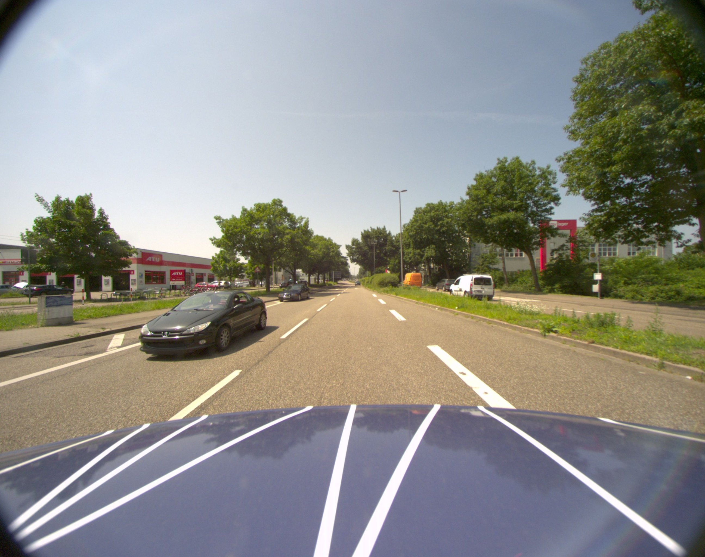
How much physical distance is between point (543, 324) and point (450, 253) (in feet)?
145

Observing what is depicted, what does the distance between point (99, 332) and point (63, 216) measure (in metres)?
17.9

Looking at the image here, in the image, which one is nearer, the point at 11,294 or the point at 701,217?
the point at 701,217

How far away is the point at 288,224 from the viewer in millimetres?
27877

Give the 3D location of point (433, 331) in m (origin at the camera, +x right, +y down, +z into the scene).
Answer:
(2.45, 1.54, 7.65)

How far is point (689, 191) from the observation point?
12.5 meters

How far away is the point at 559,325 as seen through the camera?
22.3 feet

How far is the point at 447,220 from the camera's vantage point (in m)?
42.4

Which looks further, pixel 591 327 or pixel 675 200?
pixel 675 200

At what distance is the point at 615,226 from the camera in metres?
15.8

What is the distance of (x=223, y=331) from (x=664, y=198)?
2190 cm

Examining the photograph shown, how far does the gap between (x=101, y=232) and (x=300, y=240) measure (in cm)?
1658

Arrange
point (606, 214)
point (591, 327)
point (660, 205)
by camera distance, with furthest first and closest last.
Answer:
point (606, 214), point (660, 205), point (591, 327)

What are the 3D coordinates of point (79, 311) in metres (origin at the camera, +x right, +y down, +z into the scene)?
(-12.75, 1.42, 11.52)

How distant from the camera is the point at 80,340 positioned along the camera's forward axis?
7.61m

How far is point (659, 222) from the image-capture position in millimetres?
14091

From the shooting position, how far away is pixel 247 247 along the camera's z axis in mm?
26278

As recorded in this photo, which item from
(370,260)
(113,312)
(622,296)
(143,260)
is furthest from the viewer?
(370,260)

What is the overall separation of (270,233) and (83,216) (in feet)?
45.2

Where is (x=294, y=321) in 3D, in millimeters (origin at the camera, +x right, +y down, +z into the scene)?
(-2508, 1700, 10388)

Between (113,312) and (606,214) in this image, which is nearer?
(113,312)

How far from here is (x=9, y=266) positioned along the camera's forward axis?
1594 inches

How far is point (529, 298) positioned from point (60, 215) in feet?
122
